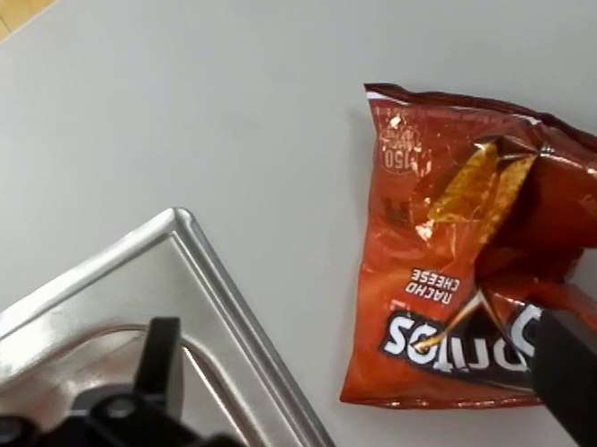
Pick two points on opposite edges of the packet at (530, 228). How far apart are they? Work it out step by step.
Physical size ≈ 11.8 cm
Endpoints: (516, 405), (540, 113)
Size in pixels = √((540 - 516)² + (405 - 113)²) = 293 px
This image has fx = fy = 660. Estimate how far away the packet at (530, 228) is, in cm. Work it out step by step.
Depth = focal length × physical size / size in pixels = 660 × 11.8 / 293 = 26.6 cm
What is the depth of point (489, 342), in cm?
25.2
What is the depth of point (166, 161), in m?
0.32
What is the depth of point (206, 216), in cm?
32.2
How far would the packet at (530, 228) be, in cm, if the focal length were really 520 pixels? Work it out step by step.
Depth = focal length × physical size / size in pixels = 520 × 11.8 / 293 = 20.9 cm
